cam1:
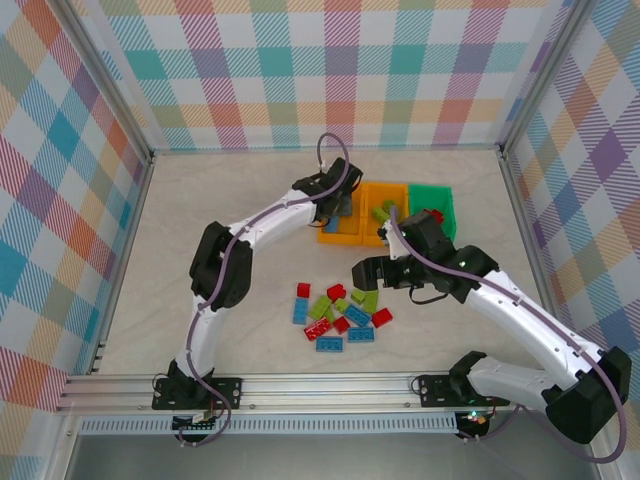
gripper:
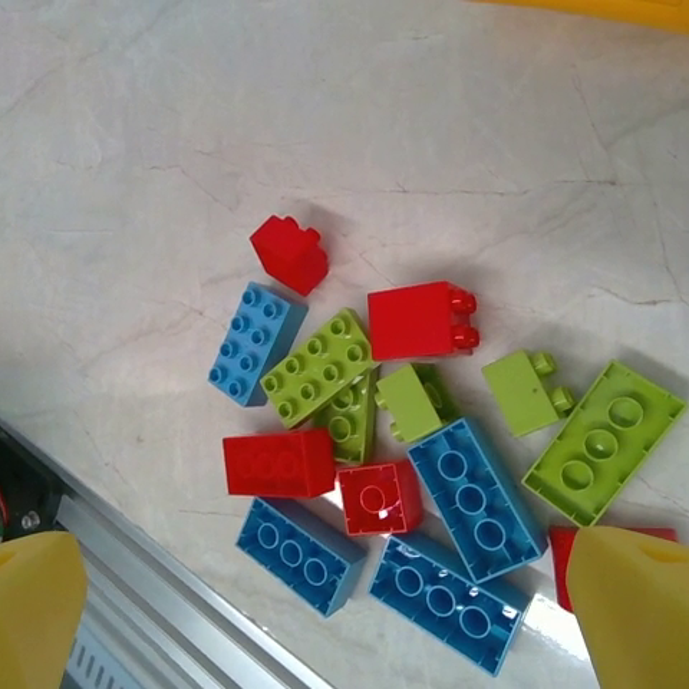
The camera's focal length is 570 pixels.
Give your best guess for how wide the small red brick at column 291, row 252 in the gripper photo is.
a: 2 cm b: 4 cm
b
